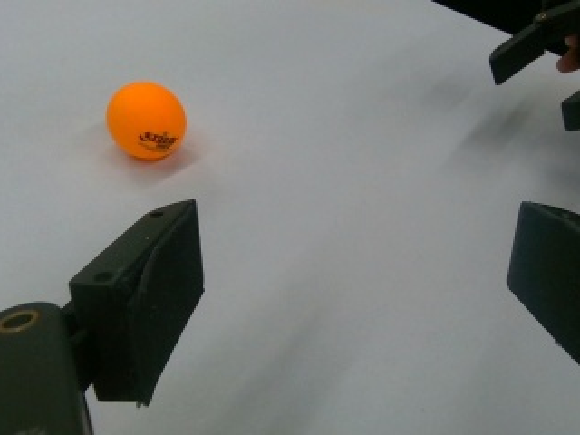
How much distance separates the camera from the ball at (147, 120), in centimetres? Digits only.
20
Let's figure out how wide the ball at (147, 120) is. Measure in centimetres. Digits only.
4
